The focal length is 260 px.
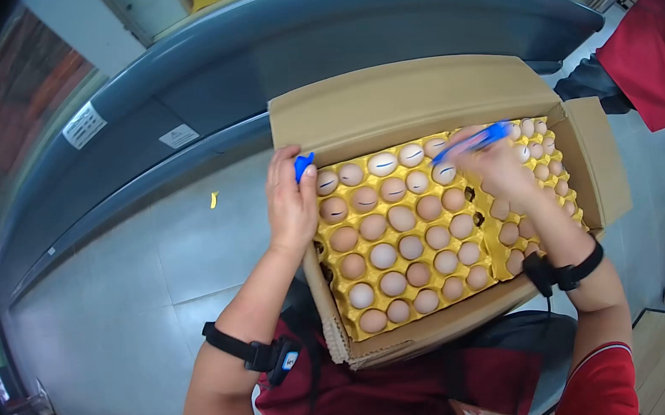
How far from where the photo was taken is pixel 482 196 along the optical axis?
42.6 centimetres

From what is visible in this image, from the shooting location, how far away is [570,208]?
39.7 cm

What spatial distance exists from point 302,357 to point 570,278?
43.8 cm

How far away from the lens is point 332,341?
0.334m

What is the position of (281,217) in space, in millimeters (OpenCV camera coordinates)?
(-62, 11, 313)

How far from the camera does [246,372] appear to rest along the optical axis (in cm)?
24.1

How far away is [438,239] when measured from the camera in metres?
0.421

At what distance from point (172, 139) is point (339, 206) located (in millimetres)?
352

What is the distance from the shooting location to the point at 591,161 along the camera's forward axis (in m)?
0.341

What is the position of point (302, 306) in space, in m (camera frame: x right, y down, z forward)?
(-0.053, 0.166, 0.418)

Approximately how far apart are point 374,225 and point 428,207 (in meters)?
0.100

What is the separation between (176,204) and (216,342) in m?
0.662

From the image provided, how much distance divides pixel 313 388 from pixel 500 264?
401mm

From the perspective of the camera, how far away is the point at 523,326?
30.0 cm

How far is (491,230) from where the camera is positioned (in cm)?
41.9

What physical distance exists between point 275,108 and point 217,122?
0.127 meters

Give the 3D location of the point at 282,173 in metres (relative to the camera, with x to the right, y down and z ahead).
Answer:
(-0.063, -0.043, 0.323)

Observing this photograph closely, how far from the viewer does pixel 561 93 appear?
516 mm
